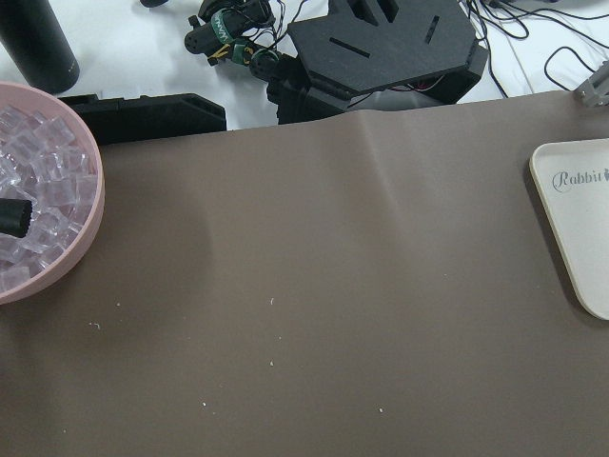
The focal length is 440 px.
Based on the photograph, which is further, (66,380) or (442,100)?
(442,100)

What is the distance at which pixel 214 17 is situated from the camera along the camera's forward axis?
572 millimetres

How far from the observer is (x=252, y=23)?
57.5cm

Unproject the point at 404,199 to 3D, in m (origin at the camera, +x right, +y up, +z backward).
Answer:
(0.113, 0.036, -0.503)

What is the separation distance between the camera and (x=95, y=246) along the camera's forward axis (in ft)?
1.436

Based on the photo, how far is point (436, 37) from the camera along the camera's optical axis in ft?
1.879

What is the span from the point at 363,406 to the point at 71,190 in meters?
0.333

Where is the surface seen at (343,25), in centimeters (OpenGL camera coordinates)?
(4.8, 25.9, -55.6)

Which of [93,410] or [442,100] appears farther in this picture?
[442,100]

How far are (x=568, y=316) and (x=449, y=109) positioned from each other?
277 mm

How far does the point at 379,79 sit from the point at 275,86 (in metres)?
0.136

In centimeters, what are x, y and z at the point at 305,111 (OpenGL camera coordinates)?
(0.1, 14.8, -55.1)

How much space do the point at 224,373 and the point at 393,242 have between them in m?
0.222

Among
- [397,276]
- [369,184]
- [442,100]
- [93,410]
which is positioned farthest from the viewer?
[442,100]

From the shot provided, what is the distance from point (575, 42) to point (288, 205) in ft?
2.210

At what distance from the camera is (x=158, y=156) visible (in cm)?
47.9

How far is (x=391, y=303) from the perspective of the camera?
1.507 ft

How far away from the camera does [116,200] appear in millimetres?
456

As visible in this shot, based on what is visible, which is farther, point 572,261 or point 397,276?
point 572,261

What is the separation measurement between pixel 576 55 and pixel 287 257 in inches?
27.08

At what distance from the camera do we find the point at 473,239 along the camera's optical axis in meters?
0.498

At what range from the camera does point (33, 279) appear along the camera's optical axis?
12.94 inches

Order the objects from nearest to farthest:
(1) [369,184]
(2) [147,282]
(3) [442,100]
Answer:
(2) [147,282], (1) [369,184], (3) [442,100]
